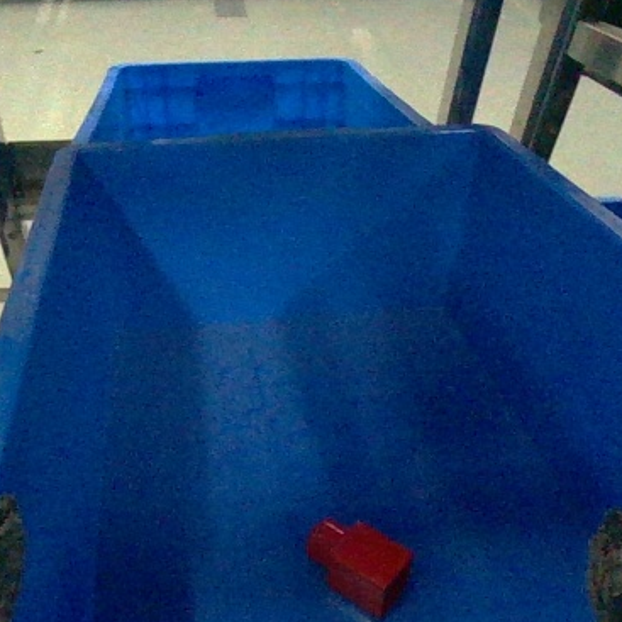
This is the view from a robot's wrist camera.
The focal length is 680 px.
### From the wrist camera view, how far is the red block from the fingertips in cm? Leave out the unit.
29.4

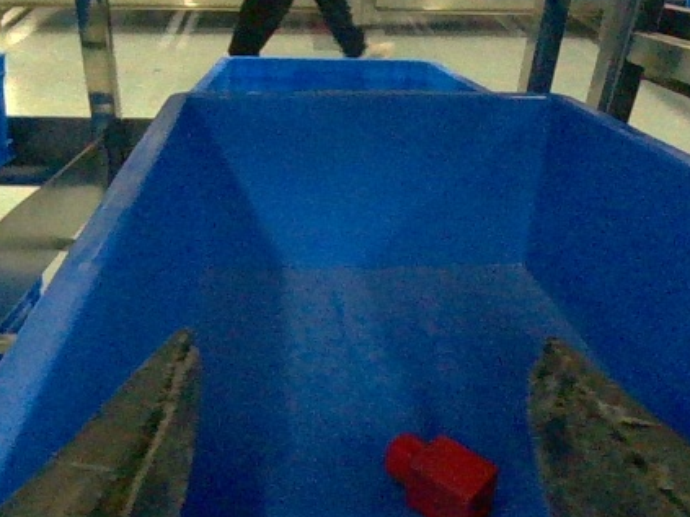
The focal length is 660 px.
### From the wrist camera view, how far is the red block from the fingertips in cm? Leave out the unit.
27.6

